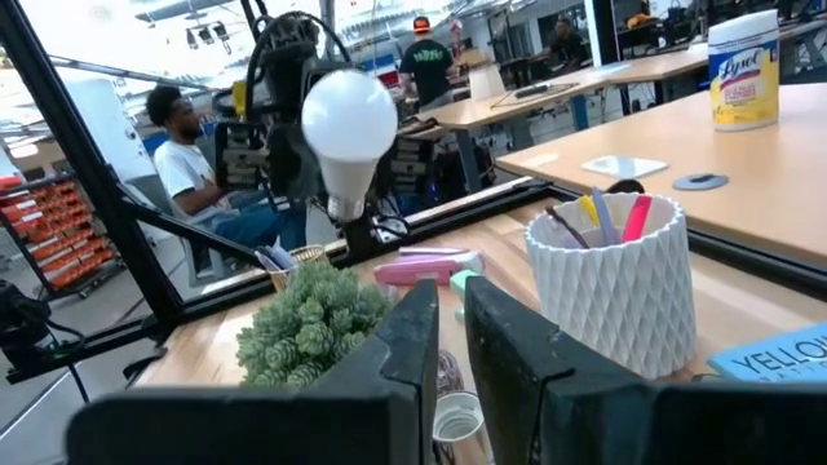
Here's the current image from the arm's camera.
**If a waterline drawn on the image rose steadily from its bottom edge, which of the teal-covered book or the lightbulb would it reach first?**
The teal-covered book.

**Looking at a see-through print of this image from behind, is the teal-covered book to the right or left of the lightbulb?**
Left.

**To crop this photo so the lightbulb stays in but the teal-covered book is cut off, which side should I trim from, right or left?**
Right.

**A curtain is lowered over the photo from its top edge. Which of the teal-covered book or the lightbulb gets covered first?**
The lightbulb.

